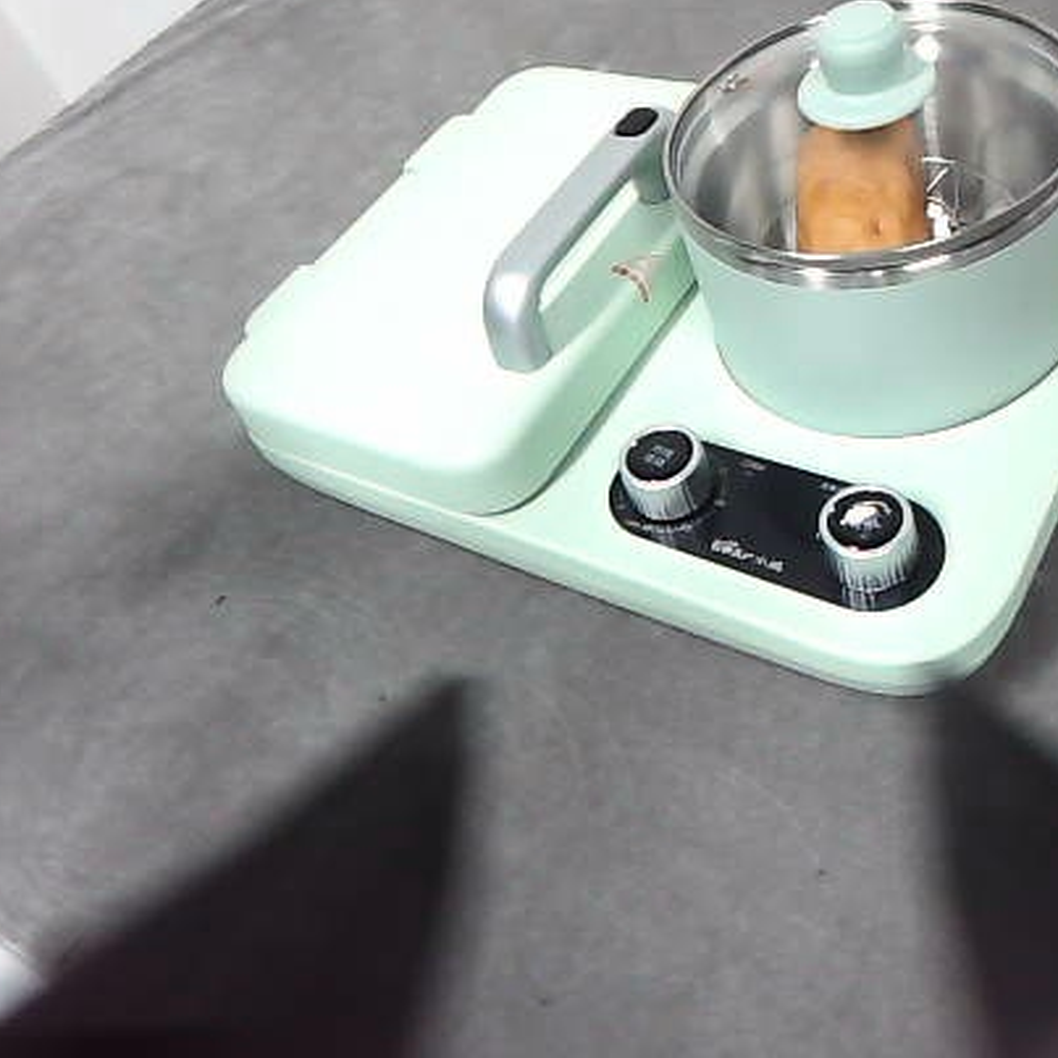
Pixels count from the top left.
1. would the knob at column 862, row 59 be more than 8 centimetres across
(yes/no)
No
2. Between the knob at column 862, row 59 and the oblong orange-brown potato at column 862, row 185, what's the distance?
4.5 centimetres
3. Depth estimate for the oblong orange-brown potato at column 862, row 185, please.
42.9 centimetres
